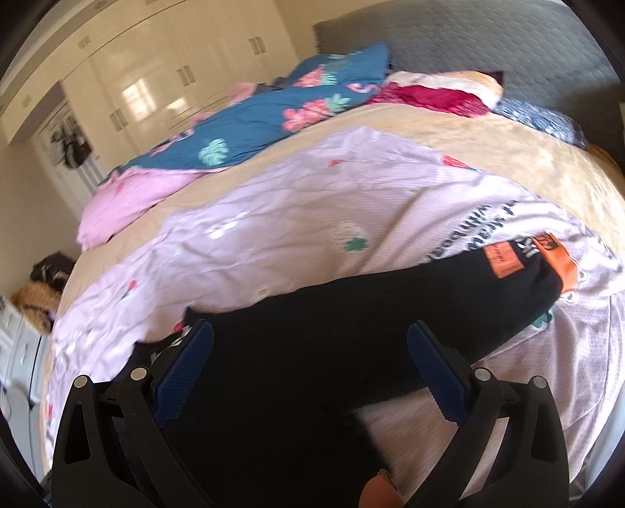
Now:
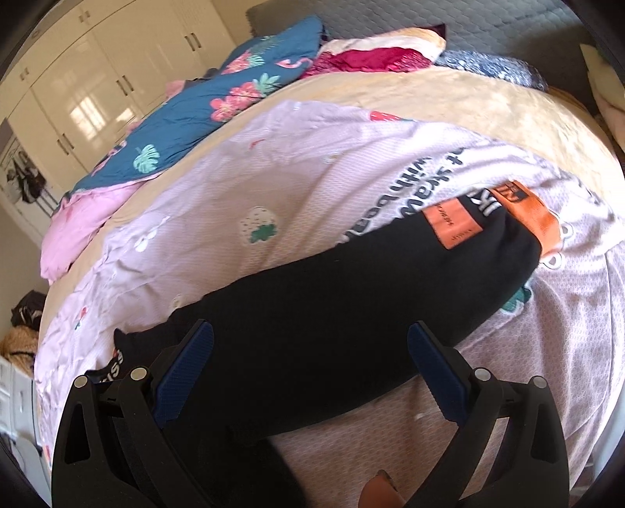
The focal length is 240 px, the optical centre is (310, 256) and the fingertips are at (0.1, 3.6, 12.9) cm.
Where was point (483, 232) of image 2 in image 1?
[524, 270]
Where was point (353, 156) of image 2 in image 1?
[432, 194]
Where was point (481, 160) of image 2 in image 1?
[527, 213]
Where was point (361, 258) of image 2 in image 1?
[439, 276]
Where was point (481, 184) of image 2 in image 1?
[525, 233]
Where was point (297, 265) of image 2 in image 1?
[390, 274]
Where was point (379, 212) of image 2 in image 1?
[452, 244]
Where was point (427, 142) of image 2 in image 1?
[488, 192]
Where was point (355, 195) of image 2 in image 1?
[433, 227]
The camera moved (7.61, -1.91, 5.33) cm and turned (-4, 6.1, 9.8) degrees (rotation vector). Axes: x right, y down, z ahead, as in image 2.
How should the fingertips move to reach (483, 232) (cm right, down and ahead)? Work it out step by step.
In image 1: (524, 270)
Lens distortion: too large to triangulate
Depth by eye: about 16.8 cm
Right of the camera: about 15.0 cm
Down from the camera: about -2.1 cm
From the fingertips = (right, down, depth) - fingertips = (15.0, -2.1, 16.8) - (0.1, 3.6, 12.9) = (14.9, -5.7, 3.9) cm
Would the fingertips close on that exact spot? no
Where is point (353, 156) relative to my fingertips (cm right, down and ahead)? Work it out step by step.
In image 1: (432, 194)
Lens distortion: too large to triangulate
Depth by eye: about 28.2 cm
Right of the camera: about 5.4 cm
Down from the camera: about -12.7 cm
From the fingertips = (right, down, depth) - fingertips = (5.4, -12.7, 28.2) - (0.1, 3.6, 12.9) = (5.3, -16.3, 15.3) cm
Would the fingertips close on that exact spot? no
